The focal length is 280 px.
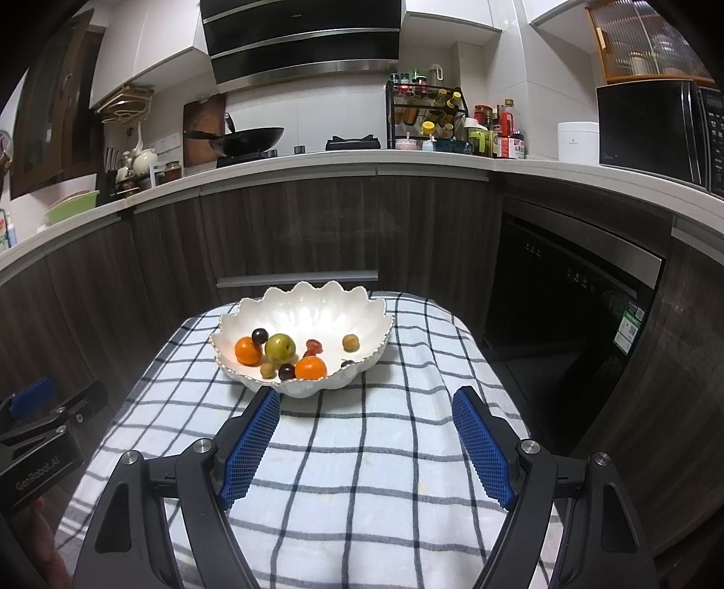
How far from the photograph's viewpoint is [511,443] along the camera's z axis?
0.074 metres

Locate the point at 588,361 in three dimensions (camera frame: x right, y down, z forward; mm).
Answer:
(457, 101, 437)

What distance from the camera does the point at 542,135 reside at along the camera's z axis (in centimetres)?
68.6

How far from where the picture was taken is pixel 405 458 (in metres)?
0.273

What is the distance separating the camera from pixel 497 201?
2.545 ft

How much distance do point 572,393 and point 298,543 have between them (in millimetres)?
604

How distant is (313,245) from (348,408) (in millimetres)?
631

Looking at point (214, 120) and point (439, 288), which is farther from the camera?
point (214, 120)

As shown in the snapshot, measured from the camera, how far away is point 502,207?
759 mm

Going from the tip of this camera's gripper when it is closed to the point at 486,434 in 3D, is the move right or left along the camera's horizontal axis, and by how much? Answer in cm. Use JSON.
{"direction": "right", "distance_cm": 3.8}

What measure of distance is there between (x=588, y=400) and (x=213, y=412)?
0.685 m

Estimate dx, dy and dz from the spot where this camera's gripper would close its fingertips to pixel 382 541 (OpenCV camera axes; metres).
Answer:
(0.012, 0.168, 0.058)

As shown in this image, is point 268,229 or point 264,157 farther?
point 264,157

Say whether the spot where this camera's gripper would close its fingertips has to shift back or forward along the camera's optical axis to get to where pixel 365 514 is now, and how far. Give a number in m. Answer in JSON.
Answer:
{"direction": "forward", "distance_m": 0.086}

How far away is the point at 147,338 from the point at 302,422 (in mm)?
1032

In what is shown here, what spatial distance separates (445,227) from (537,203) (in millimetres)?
320

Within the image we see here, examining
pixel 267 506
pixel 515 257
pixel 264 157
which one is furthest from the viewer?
pixel 264 157

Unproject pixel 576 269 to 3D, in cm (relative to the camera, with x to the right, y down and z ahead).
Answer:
(43.5, -8.9, 45.5)

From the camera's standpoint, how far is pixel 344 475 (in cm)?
25.8

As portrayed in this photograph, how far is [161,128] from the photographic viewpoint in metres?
0.994

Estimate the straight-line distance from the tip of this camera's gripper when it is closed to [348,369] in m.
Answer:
0.196

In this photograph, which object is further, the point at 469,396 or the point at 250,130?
the point at 250,130

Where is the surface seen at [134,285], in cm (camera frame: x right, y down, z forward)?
(-93.4, -10.7, 82.7)

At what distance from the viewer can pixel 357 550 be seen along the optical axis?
17.9cm

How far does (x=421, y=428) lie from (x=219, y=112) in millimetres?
1598

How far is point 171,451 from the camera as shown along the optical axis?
25.8 cm

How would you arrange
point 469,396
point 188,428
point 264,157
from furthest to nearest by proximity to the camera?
point 264,157 → point 188,428 → point 469,396
